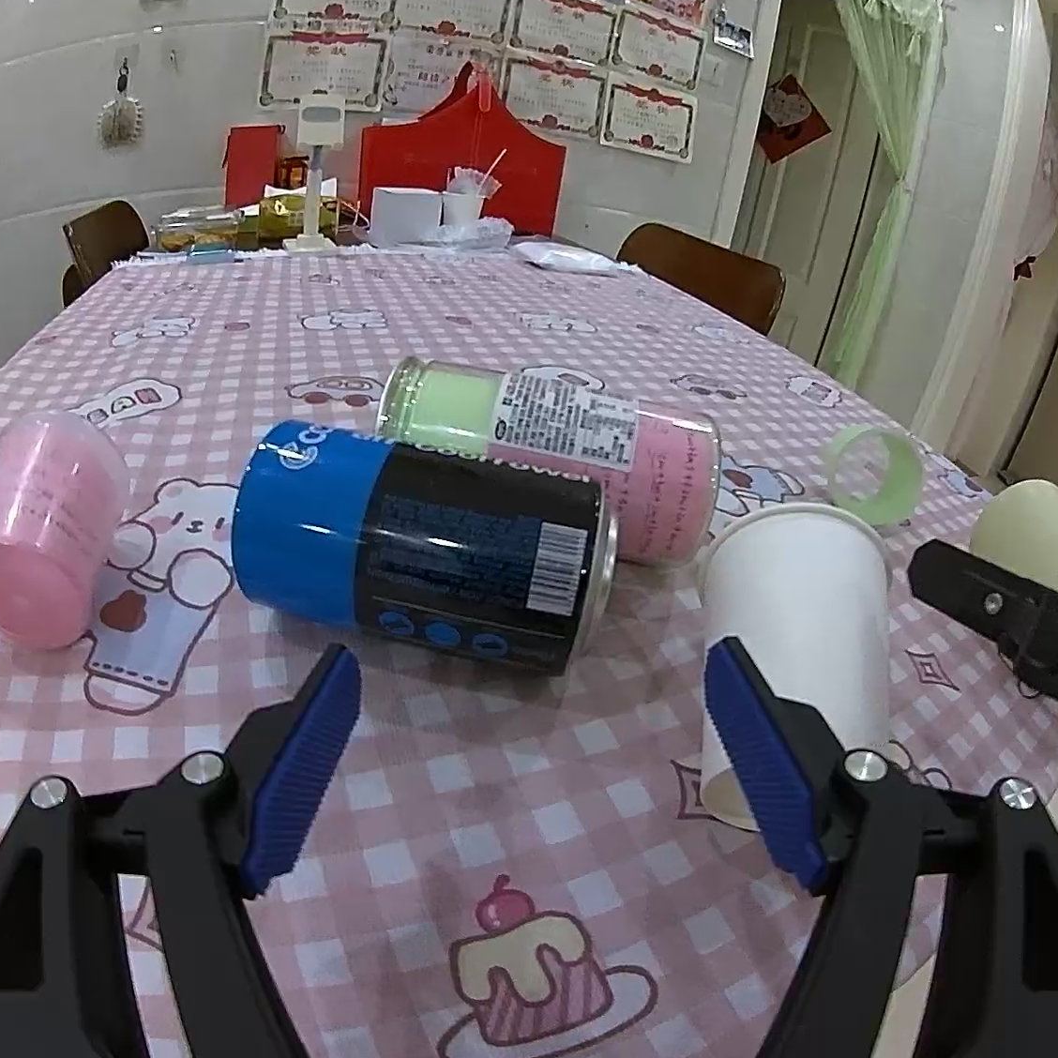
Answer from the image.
Operator: If I tell a helper to swap the white paper cup at (800, 624) with the pink cup at (38, 530), in which direction would they carry the white paper cup at (800, 624) across the image, left or right?
Robot: Left
Operator: Which way, left or right, would the blue-and-black can at (423, 549) travel in the picture if someone kicked it straight at the white paper cup at (800, 624)?
Robot: Right
Operator: To slide the pink cup at (38, 530) toward the centre of the photo, which side of it should you push on, right or left?
Robot: Left
